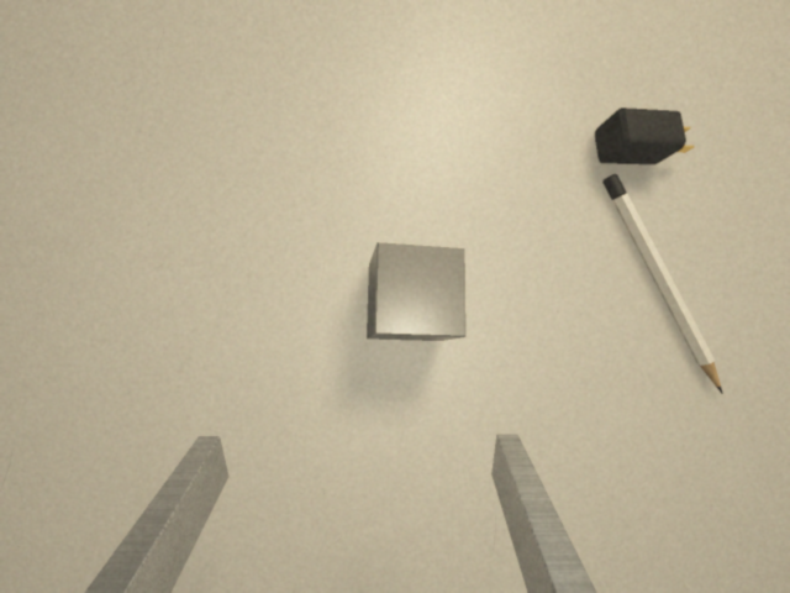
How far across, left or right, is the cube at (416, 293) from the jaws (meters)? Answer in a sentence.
Taken left-right from the claw, the cube at (416, 293) is located 0.020 m right.

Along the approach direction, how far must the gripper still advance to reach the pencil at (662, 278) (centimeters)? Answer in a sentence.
Projected onto the approach axis, the distance from the fingertips to the pencil at (662, 278) comes to 12.4 cm.

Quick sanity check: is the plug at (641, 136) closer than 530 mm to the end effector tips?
Yes

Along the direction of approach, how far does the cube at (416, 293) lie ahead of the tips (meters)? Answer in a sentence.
The approach depth from the fingertips to the cube at (416, 293) is about 0.065 m.

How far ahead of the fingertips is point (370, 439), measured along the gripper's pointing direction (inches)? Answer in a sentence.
Depth-wise, along the approach, point (370, 439) lies in front of the fingers by 2.4 in.

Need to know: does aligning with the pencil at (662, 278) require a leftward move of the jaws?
No

